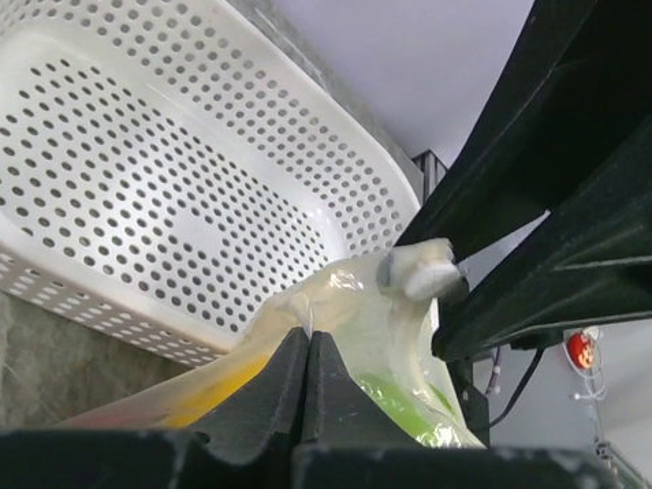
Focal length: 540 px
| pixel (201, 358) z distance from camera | 30.1 cm. |
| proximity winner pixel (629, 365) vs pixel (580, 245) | Pixel (580, 245). |
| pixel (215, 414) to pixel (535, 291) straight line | 8.9 cm. |
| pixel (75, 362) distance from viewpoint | 28.6 cm. |
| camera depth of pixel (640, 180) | 12.2 cm. |
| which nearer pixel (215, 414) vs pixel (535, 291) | Pixel (215, 414). |
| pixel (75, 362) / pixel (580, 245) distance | 26.0 cm. |
